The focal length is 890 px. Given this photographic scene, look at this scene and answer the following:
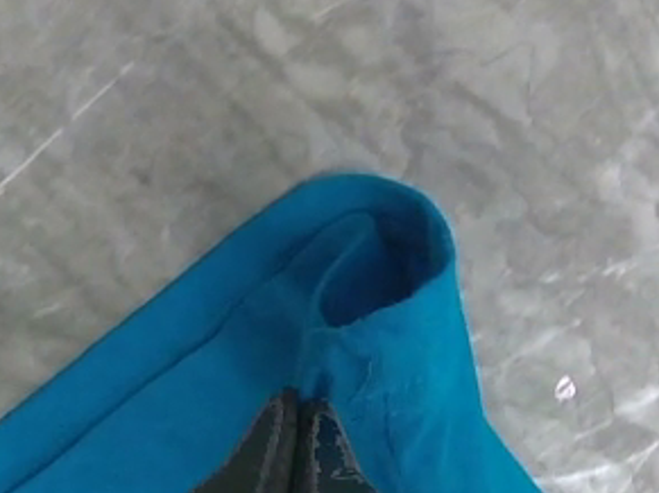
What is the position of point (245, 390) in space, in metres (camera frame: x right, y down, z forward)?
(-0.019, 0.033, 0.202)

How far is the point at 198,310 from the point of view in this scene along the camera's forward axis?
0.651 ft

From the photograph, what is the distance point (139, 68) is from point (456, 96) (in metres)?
0.07

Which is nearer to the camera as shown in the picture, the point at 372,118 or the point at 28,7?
the point at 28,7

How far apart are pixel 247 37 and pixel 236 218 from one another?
0.126 feet

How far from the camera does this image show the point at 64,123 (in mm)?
179

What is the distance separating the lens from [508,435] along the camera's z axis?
24.1 centimetres

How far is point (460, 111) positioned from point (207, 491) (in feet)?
0.41

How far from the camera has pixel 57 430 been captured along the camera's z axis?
0.20 meters

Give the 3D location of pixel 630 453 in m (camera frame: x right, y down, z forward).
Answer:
(0.089, 0.061, 0.258)

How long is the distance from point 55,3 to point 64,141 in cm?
2.6

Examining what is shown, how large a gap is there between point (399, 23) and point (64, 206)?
0.262 ft

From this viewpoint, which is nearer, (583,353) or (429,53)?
(429,53)

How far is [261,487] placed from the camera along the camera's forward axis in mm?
100

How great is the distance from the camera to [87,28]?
0.17 metres

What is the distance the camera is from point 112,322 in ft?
0.64

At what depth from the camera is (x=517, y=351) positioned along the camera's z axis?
0.23m

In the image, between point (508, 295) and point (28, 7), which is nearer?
point (28, 7)

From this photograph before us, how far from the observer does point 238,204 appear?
195mm

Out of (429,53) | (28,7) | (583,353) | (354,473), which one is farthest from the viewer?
(583,353)

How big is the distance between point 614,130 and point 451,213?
0.04 meters

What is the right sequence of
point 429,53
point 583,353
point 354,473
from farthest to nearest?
1. point 583,353
2. point 429,53
3. point 354,473

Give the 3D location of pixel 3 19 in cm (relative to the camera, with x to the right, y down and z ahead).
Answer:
(-6.1, -4.2, 16.9)
